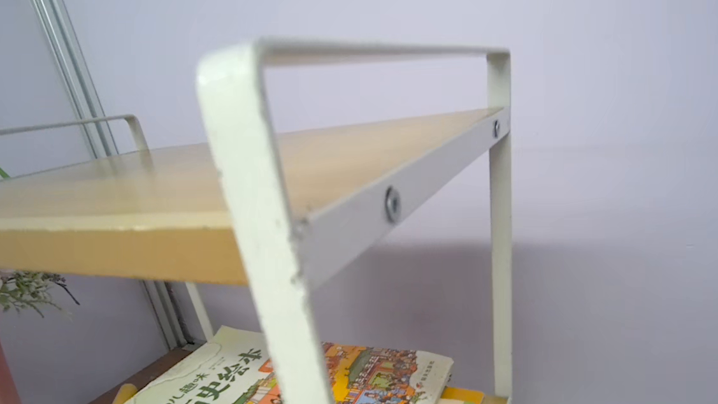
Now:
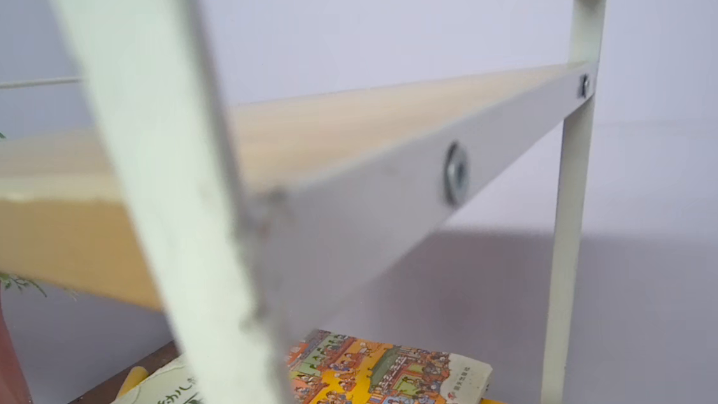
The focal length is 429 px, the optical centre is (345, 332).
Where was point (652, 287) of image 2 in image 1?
[597, 288]
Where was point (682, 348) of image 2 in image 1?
[625, 341]
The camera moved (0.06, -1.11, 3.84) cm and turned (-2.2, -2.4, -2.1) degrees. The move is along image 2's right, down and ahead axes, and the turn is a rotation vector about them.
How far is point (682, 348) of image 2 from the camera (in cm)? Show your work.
In image 1: (625, 341)
Lens distortion: small
With the camera's turn undone = (625, 341) rotated by (2.2, 2.4, 2.1) degrees = (651, 335)
Parallax in x = 651 − 682 = -31 px
Pixels from centre = 651 − 345 = 306 px
Depth = (focal length × move right − pixels from centre × move ahead) ÷ parallax = (429 × 0.06 − 306 × 3.84) ÷ (-31) = (25.74 − 1175.04) ÷ (-31) = -1149.3 ÷ (-31) = 37.1 cm
